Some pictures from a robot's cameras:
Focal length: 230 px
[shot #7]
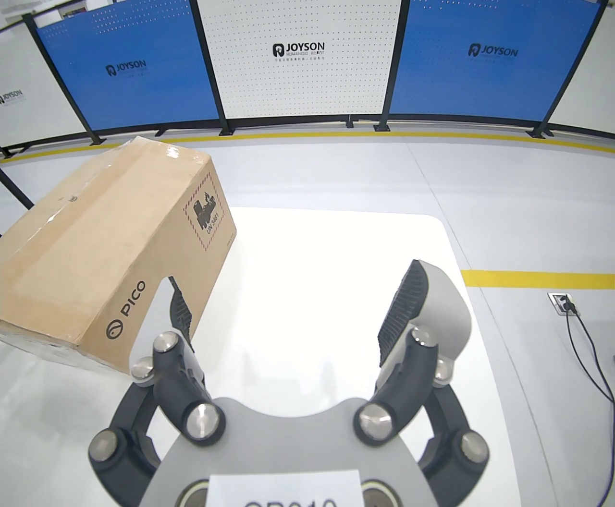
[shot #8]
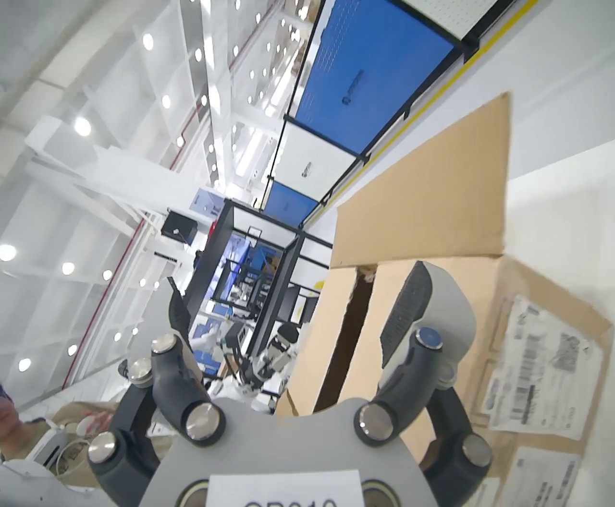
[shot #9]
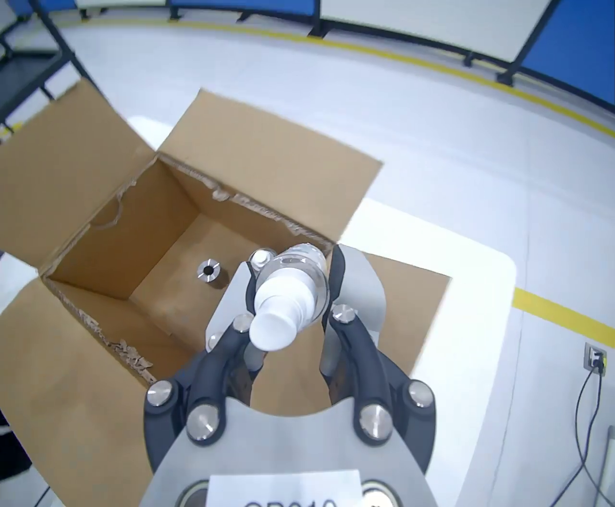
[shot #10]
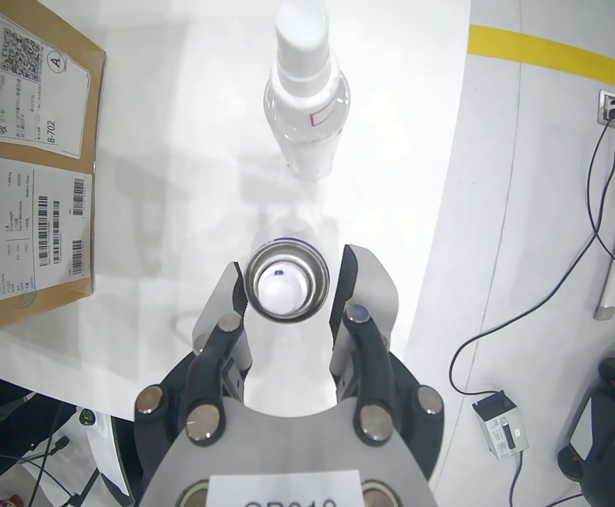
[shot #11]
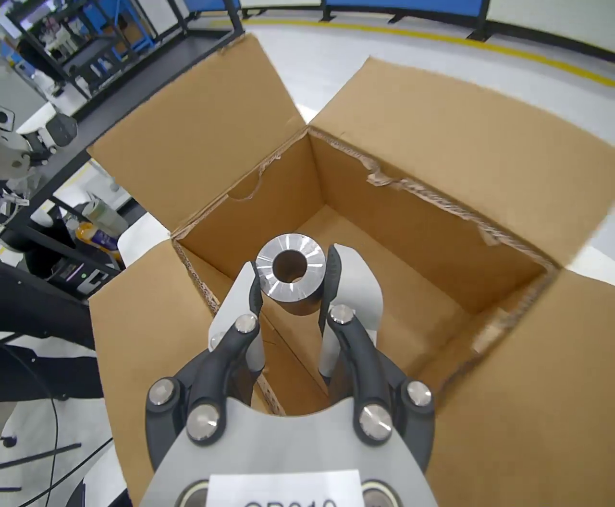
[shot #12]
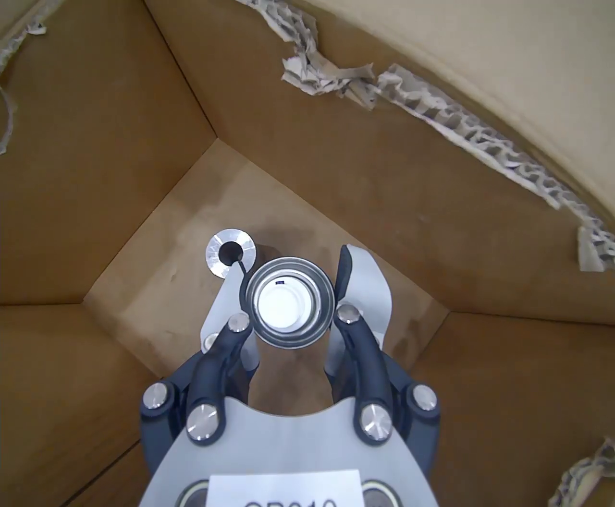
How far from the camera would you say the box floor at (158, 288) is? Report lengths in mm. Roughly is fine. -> 228 mm
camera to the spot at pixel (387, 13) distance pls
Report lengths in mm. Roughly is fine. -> 74 mm
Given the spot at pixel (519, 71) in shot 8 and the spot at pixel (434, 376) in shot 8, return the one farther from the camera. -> the spot at pixel (519, 71) in shot 8
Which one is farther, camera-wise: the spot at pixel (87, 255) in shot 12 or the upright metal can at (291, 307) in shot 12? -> the spot at pixel (87, 255) in shot 12
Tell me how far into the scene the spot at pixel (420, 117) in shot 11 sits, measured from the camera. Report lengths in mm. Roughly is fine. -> 234 mm
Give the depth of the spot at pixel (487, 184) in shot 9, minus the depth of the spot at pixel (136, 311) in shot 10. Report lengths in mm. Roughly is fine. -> 988 mm
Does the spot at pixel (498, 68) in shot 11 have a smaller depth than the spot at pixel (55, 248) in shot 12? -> no
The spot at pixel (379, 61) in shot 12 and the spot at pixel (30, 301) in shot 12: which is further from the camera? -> the spot at pixel (30, 301) in shot 12
